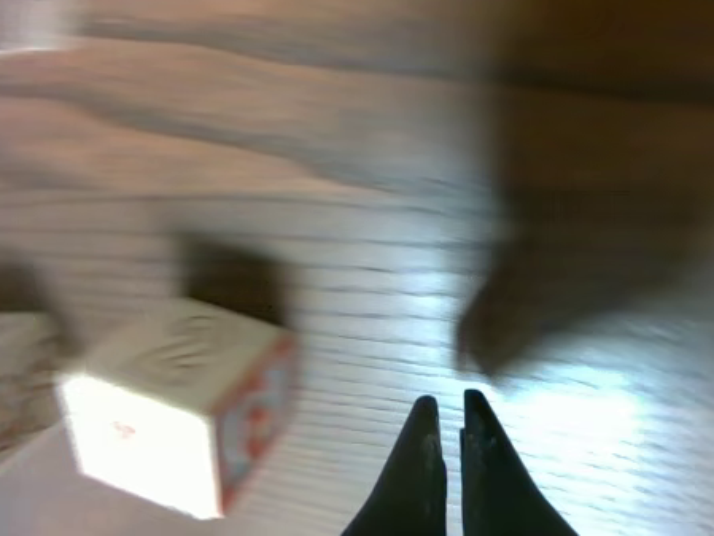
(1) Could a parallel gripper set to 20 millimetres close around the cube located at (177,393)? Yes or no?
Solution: No
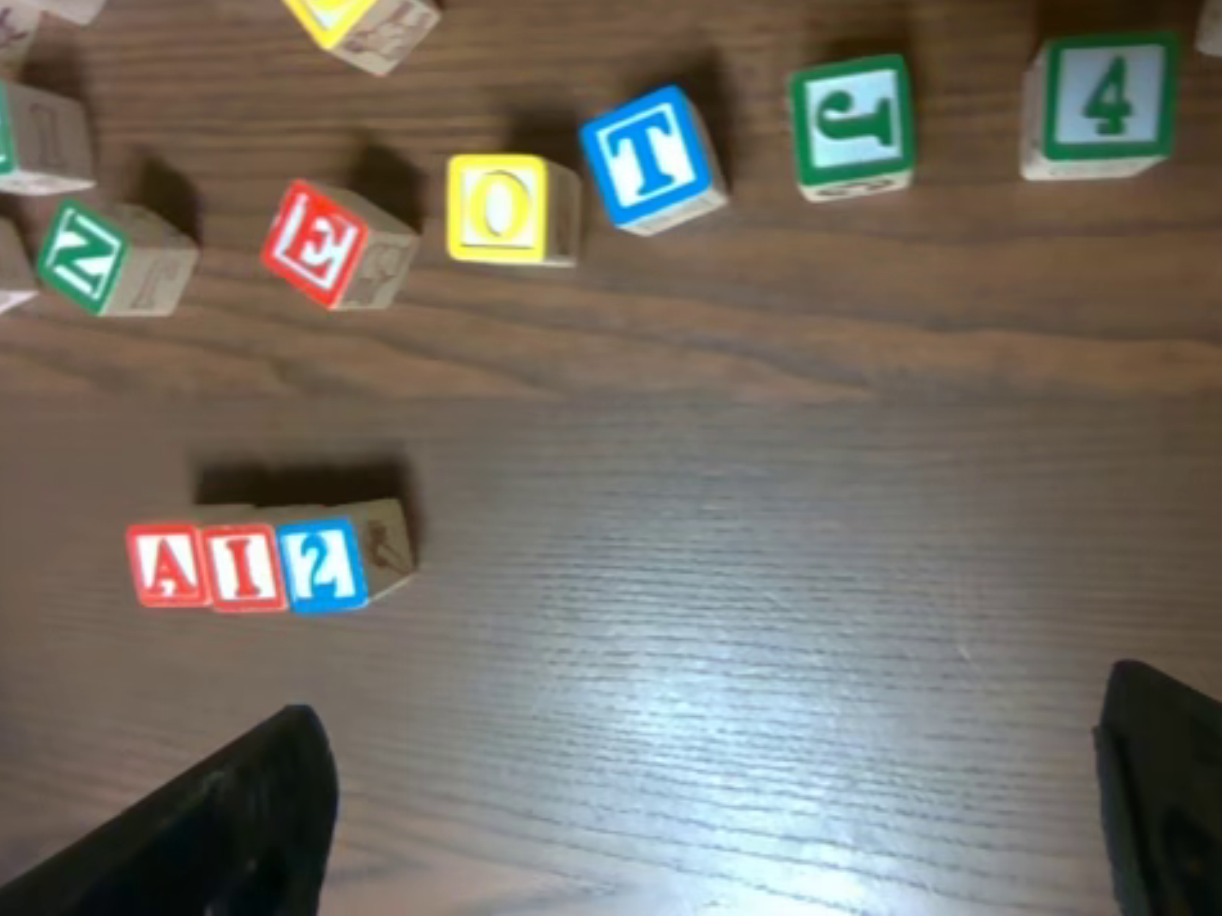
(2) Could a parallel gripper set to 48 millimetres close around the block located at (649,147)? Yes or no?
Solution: Yes
